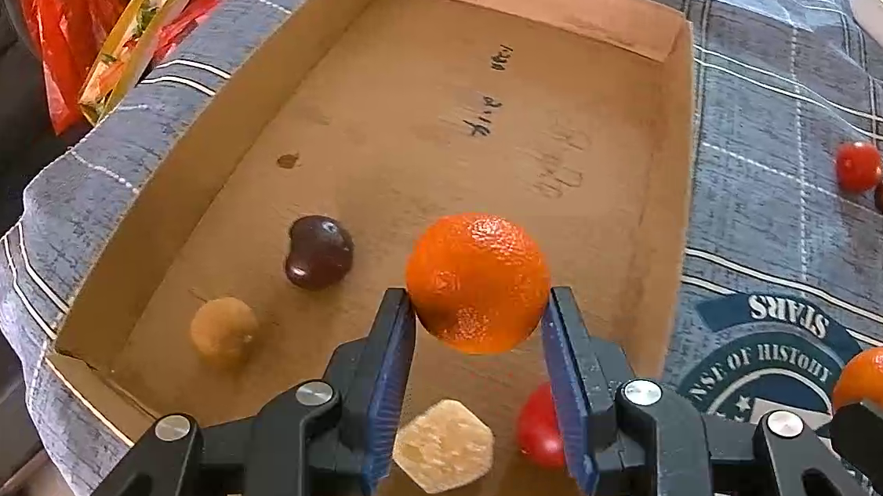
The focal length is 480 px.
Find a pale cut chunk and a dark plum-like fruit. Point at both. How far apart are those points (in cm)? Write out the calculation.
Pale cut chunk: pixel (444, 445), depth ~ 13.4 cm
Dark plum-like fruit: pixel (318, 251), depth ~ 17.6 cm
Offset in the image plane ~ 7.5 cm
Depth offset = 17.6 - 13.4 = 4.2 cm
Distance = sqrt(offset in the image plane**2 + depth offset**2) = sqrt(7.5**2 + 4.2**2) = 8.6 cm
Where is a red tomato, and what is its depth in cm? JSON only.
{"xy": [540, 428], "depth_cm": 14.1}
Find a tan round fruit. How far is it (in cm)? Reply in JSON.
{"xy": [224, 331], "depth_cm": 15.4}
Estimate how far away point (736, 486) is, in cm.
6.2
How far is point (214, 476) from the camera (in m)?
0.061
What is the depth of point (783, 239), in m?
0.212
